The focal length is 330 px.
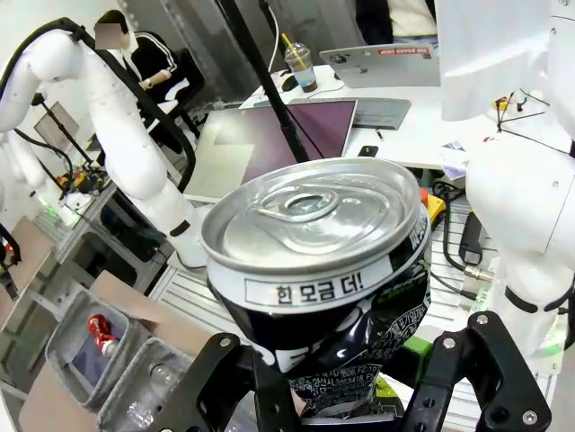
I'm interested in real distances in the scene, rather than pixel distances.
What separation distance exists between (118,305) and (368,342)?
773 millimetres

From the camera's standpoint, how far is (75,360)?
619mm

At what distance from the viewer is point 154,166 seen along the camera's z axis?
0.638 m

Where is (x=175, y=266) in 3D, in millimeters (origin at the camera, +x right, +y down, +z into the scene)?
(-331, 136, 920)

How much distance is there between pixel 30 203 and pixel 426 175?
88.85 inches

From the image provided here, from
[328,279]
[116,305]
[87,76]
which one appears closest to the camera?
[328,279]

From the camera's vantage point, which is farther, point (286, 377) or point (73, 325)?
point (73, 325)

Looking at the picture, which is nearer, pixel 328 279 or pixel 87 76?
pixel 328 279

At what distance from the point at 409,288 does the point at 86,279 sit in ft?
6.713

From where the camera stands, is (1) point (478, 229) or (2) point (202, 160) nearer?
(1) point (478, 229)

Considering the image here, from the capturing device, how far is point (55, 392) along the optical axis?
0.581m

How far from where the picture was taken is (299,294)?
0.279ft

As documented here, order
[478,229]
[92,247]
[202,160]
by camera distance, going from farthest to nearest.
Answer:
1. [92,247]
2. [202,160]
3. [478,229]

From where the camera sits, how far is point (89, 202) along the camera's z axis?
4.043 feet

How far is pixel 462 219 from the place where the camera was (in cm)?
66.0

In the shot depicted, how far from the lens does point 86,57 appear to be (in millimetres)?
474

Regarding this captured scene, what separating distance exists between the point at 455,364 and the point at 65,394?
841 millimetres

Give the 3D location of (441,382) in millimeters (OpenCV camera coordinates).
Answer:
(47, 49, 83)

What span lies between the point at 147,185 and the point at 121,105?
0.580 ft

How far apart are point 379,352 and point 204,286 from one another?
0.793 meters

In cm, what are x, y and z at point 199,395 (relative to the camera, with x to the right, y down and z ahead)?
(-2.7, 5.4, 8.9)

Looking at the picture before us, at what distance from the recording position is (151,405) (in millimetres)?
499

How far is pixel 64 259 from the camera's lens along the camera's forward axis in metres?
1.138
